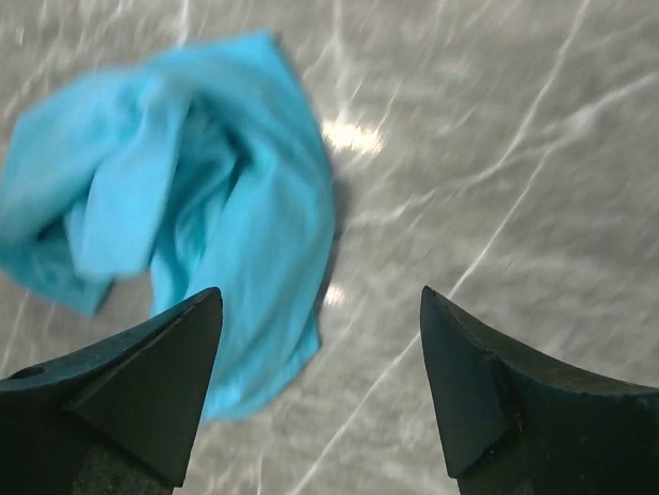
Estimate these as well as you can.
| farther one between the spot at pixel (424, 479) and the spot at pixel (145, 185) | spot at pixel (424, 479) |
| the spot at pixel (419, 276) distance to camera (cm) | 27 |
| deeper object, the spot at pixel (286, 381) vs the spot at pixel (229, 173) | spot at pixel (286, 381) |
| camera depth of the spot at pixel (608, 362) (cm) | 25 |
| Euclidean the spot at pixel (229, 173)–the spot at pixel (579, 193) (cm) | 21 |
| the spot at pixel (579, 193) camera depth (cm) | 24 |
